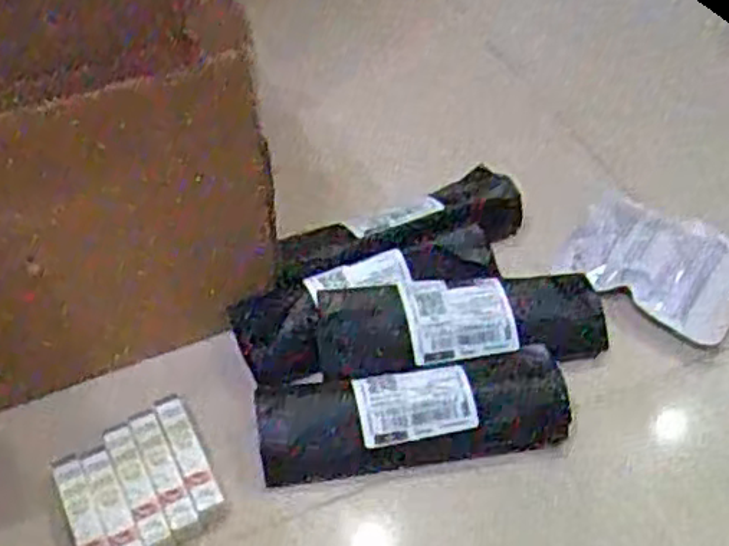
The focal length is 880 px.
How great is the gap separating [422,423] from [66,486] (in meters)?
0.23

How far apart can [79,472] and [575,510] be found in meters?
0.32

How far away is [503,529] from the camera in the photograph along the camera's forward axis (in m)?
0.56

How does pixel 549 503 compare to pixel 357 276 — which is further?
pixel 357 276

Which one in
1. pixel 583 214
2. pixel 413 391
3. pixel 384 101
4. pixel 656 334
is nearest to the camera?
pixel 384 101

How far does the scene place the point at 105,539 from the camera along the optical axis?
20.69 inches

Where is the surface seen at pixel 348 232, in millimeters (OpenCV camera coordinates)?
(-12, -31, 676)

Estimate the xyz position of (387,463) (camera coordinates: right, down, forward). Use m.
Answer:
(0.015, 0.127, 0.586)

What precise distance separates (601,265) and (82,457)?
0.40 m

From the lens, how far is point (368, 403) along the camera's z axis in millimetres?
572

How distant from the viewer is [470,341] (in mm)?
612

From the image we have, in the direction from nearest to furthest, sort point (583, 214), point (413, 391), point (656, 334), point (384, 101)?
point (384, 101)
point (413, 391)
point (656, 334)
point (583, 214)

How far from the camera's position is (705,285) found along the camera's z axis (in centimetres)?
65.9

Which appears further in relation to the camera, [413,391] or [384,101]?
[413,391]

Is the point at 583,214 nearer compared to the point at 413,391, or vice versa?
the point at 413,391

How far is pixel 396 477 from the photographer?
0.58 meters

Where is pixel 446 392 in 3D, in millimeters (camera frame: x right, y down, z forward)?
(53, 78, 574)

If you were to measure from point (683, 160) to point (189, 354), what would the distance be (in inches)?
16.41

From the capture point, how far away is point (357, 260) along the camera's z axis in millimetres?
659

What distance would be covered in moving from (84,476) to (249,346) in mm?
147

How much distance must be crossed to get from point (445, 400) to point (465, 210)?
0.17 m

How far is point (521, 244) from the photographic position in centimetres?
70.3

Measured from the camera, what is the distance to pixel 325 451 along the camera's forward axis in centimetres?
58.6
